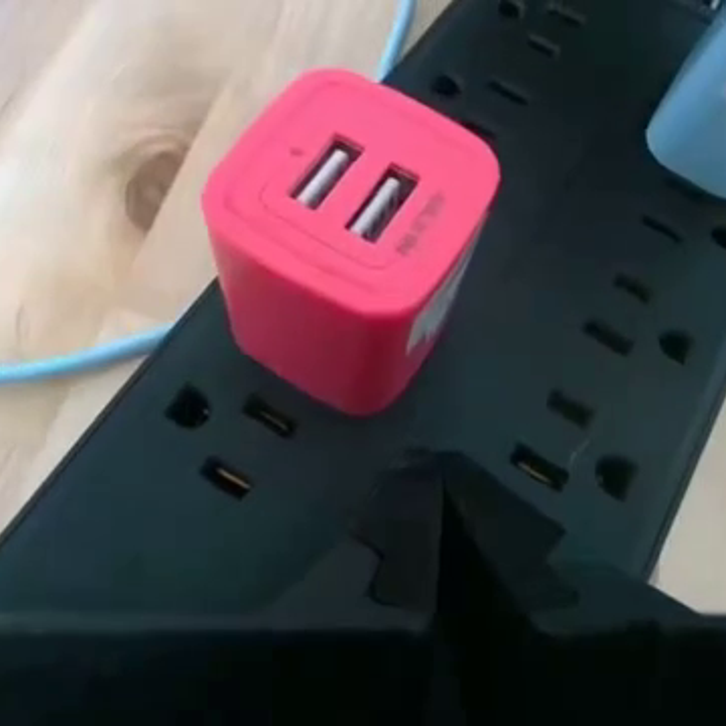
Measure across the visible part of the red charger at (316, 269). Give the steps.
Physical size ≈ 5.3 cm
Opposite edges: (268, 368), (404, 95)
Size in pixels = √((404 - 268)² + (368 - 95)²) = 305 px
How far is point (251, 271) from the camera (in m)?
0.098
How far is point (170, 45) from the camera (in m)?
0.164
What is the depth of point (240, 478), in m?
0.118
